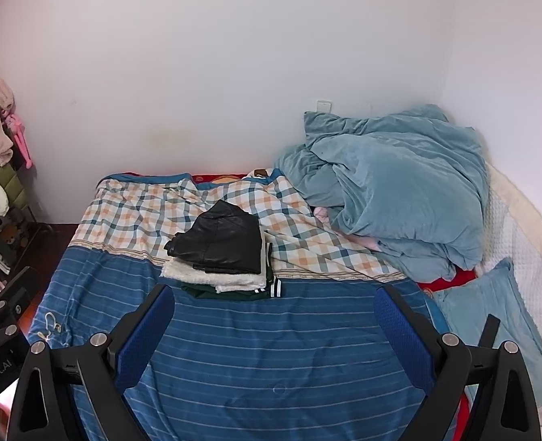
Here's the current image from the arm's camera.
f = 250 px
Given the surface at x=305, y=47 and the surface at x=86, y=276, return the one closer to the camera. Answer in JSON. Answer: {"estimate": "surface at x=86, y=276"}
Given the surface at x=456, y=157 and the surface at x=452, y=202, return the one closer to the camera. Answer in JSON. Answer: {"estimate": "surface at x=452, y=202"}
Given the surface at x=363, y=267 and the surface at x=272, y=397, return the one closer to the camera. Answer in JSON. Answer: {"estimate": "surface at x=272, y=397"}
